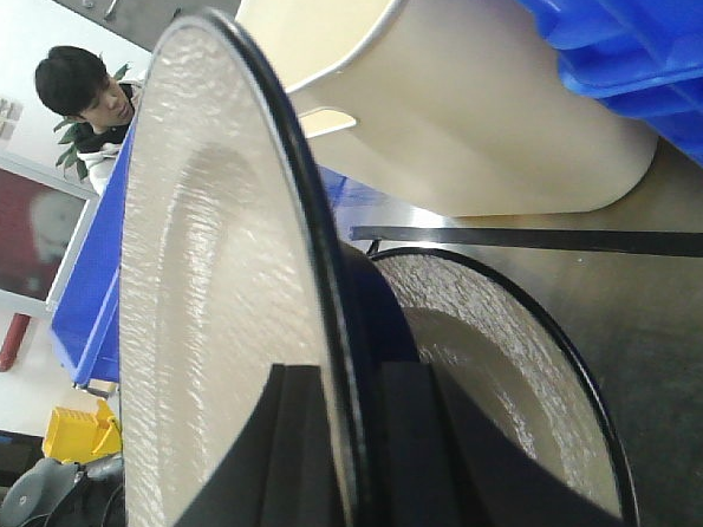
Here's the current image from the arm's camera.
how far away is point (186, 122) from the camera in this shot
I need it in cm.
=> 18.8 cm
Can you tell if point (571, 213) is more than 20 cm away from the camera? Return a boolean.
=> true
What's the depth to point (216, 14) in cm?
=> 13.0 cm
